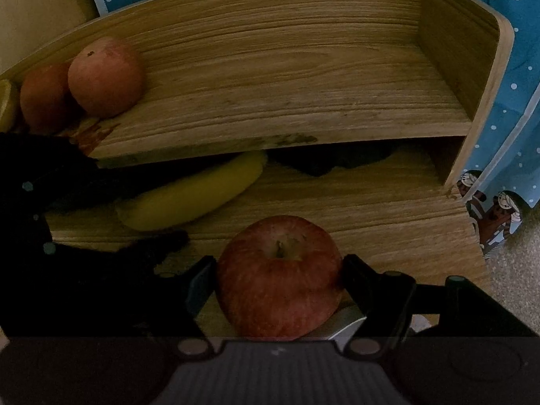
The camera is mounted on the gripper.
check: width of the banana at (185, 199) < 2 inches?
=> yes
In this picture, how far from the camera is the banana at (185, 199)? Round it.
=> about 8 inches
